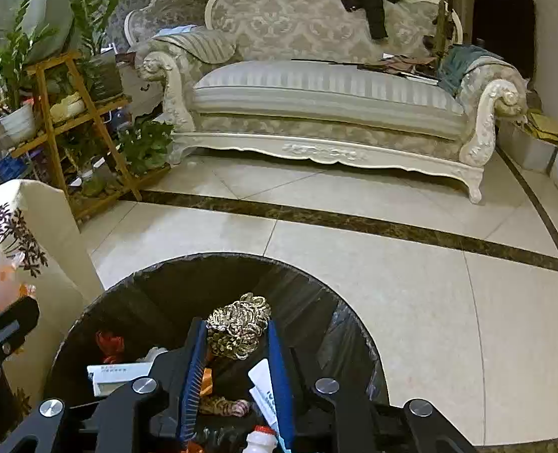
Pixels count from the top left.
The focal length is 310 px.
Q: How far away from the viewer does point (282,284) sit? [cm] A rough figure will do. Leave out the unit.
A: 28
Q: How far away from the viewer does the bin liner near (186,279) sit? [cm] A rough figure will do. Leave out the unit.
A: 30
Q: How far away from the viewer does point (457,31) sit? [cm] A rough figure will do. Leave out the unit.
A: 138
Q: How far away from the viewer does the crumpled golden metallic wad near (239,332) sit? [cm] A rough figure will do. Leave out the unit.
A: 11
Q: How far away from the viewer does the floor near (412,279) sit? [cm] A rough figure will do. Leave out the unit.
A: 98
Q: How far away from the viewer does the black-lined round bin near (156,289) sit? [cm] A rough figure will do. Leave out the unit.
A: 29
